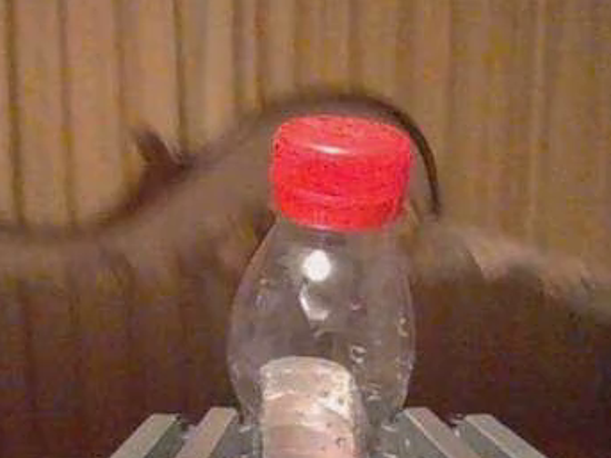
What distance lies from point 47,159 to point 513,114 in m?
1.654

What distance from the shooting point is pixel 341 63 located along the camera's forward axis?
244.3cm

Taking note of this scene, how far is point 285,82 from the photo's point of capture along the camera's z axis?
238.3 cm

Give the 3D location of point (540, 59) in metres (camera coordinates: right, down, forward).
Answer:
(0.836, -0.604, 2.531)

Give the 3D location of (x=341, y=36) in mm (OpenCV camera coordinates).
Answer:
(120, -666, 2431)

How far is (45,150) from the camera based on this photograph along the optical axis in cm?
234.3

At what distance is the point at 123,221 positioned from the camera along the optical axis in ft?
6.114

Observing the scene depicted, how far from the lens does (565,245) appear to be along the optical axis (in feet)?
8.480

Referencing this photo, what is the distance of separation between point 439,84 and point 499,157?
0.353 meters

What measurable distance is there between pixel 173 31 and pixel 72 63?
35.8 cm

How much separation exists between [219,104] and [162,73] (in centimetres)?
21.5

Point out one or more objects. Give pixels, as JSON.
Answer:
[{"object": "bottle", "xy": [316, 321]}]

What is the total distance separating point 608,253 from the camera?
2.637 meters

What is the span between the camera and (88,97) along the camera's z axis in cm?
233.8

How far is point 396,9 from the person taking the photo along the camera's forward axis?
2447mm
